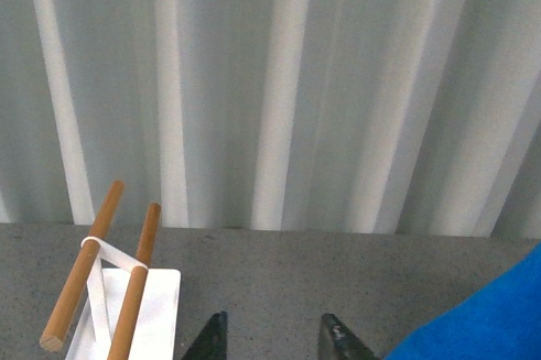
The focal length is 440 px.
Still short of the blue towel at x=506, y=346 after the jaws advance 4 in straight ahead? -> yes
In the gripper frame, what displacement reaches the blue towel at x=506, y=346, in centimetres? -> right: 23.6; down: 20.5; forward: 20.6
